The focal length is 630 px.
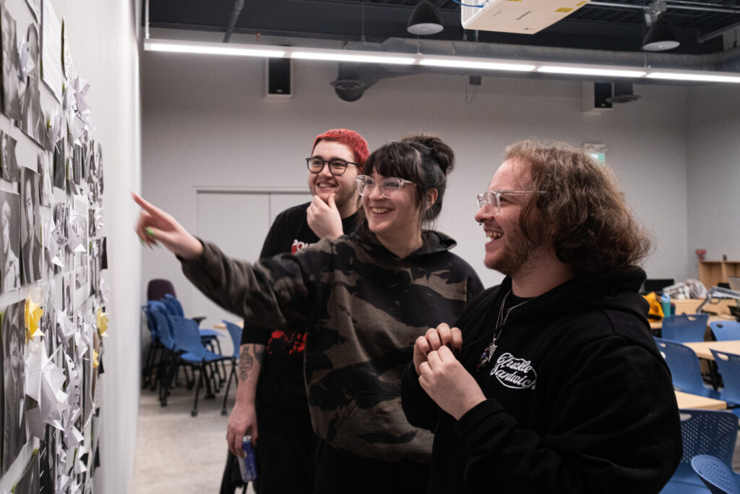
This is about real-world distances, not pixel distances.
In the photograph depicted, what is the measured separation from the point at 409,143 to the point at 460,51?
672 cm

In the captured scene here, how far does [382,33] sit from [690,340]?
5165 millimetres

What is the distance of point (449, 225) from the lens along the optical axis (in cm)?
957

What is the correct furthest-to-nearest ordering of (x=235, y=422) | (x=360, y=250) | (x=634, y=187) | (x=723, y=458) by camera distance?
(x=634, y=187)
(x=723, y=458)
(x=235, y=422)
(x=360, y=250)

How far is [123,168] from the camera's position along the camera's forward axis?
279 centimetres

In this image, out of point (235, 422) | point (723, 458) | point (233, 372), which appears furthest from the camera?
point (233, 372)

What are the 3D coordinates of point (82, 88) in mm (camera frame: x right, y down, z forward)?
(-520, -286, 1142)

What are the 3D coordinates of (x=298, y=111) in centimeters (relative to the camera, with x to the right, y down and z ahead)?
(-104, -195, 912)

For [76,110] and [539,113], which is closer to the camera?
[76,110]

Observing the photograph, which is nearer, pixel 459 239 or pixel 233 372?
pixel 233 372

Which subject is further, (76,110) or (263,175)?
(263,175)

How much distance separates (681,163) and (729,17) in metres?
2.64

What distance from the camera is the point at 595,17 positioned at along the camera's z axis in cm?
895

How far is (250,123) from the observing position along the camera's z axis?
896 cm

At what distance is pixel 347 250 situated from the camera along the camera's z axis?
1512 millimetres

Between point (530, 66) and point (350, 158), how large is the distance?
5.44 metres

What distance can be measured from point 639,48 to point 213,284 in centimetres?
939

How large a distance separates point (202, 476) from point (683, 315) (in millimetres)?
4615

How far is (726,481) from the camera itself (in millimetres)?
2137

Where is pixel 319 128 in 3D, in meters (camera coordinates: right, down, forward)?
(-0.73, -1.73, 9.23)

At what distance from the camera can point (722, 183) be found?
1016 cm

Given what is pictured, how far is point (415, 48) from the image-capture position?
7.66m

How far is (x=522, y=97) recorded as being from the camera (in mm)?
10094
